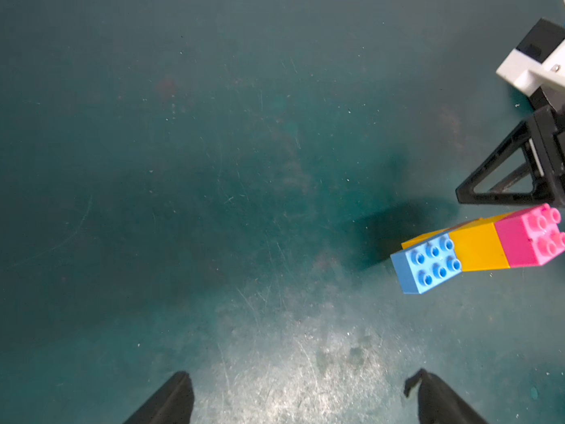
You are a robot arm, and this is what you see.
| TCP to the pink brick located at x=533, y=240 along tool axis | 9 cm |
| in-plane offset from the gripper axis to the pink brick located at x=533, y=240 | 14 cm to the right and 1 cm up |
